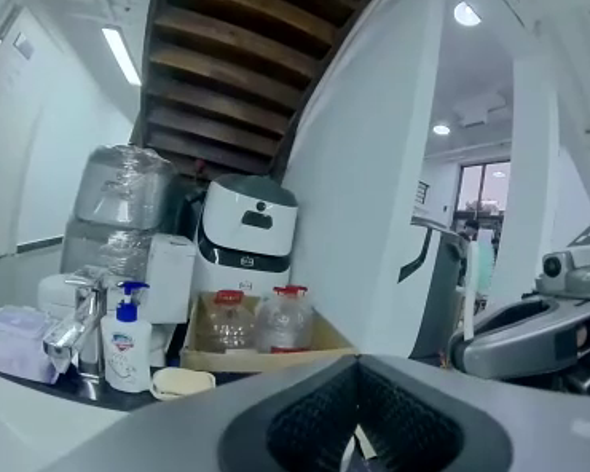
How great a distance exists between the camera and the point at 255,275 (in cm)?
133.9

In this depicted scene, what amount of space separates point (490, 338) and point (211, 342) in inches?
39.56

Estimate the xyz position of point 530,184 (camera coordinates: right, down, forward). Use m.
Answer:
(1.267, -0.310, 0.908)

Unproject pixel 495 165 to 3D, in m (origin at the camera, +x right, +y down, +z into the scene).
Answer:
(5.218, -2.015, 4.858)

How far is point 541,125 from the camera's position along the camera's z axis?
85.4 centimetres

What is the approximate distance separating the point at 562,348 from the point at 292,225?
1.427 m

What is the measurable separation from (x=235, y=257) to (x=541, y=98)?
80.90 inches

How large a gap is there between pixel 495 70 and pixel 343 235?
4.396 meters

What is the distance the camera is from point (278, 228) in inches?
55.07

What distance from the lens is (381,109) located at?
97.7cm

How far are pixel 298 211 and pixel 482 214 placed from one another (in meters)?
5.841

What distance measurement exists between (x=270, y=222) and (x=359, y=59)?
122.3 centimetres

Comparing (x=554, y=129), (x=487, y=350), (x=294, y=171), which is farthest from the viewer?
(x=294, y=171)

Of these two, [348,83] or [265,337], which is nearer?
[265,337]

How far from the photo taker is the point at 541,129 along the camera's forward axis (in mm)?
853

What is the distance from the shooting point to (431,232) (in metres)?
1.164

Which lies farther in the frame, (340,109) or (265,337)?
(340,109)

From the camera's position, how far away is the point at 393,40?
3.323ft

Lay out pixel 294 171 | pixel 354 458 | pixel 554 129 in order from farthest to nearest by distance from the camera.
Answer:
pixel 294 171 → pixel 554 129 → pixel 354 458

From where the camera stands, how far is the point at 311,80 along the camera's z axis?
1.635 metres

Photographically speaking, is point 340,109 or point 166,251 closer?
point 166,251

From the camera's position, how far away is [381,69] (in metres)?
1.060

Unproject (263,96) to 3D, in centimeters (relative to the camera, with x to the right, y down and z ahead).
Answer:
(-27.5, -105.5, 174.3)
